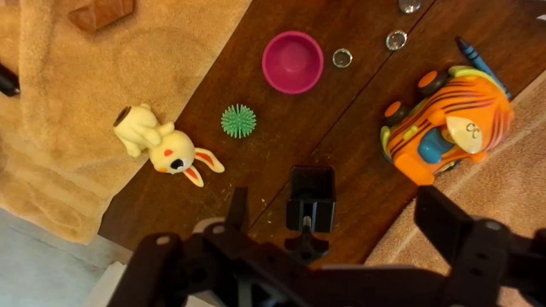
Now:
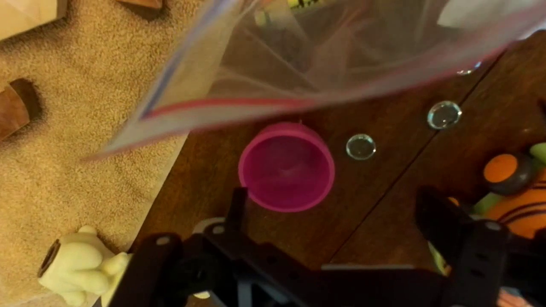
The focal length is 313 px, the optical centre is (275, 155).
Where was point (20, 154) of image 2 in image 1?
[111, 40]
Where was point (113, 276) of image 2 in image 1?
[163, 137]
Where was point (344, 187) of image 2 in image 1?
[328, 90]
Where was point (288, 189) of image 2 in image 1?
[291, 81]
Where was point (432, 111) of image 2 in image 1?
[389, 35]
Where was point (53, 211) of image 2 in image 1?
[123, 89]
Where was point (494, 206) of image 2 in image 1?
[421, 104]
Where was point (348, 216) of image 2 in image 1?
[329, 114]
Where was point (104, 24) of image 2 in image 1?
out of view
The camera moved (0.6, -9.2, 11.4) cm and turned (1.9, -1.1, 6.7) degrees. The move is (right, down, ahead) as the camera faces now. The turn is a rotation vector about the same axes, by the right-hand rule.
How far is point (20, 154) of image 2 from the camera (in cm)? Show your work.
Same point in image 1: (111, 40)
Lens distortion: small
Without the rotation = (111, 40) rotated by (-1.9, 1.1, -6.7) degrees = (109, 72)
Shift in x = 109 − 20 = 89 px
Pixels from centre = 109 − 275 = -166 px
Depth = (focal length × move right − pixels from centre × move ahead) / shift = (313 × 0.6 − (-166) × 11.4) / 89 = (187.8 − (-1892.4)) / 89 = 2080.2 / 89 = 23.4 cm
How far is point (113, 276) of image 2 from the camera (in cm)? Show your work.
Same point in image 1: (163, 137)
Lens distortion: small
Without the rotation = (163, 137) rotated by (-1.9, 1.1, -6.7) degrees = (169, 160)
Shift in y = 160 − 276 = -116 px
Pixels from centre = 160 − 155 = 5 px
Depth = (focal length × move down − pixels from centre × move ahead) / shift = (313 × (-9.2) − 5 × 11.4) / (-116) = (-2879.6 − 57) / (-116) = -2936.6 / (-116) = 25.3 cm
